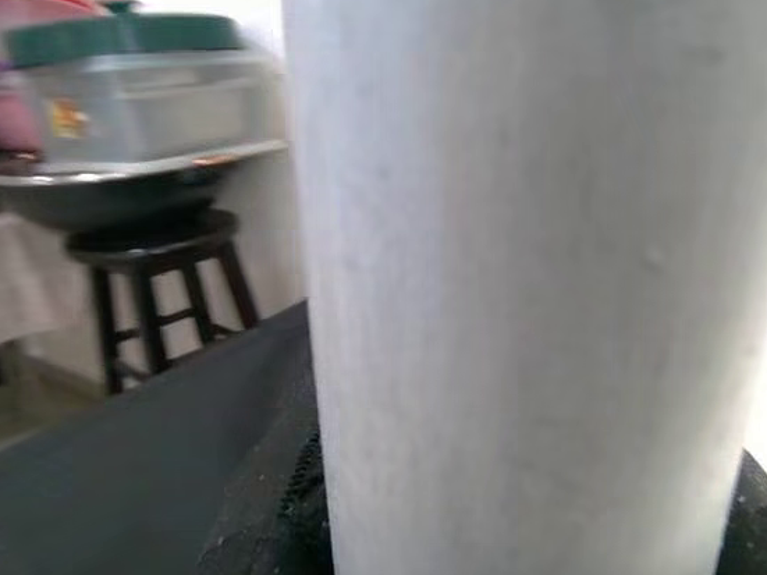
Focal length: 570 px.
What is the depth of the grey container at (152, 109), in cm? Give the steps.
Physical span ~ 14.5 cm
Opposite edges: (146, 55), (159, 159)
Span in pixels = sqrt((159 - 146)**2 + (159 - 55)**2) = 105 px
Depth = focal length * physical span / span in pixels = 570 * 14.5 / 105 = 78.7 cm
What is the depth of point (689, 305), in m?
0.05
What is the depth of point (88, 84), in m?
0.82
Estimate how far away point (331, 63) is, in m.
0.05
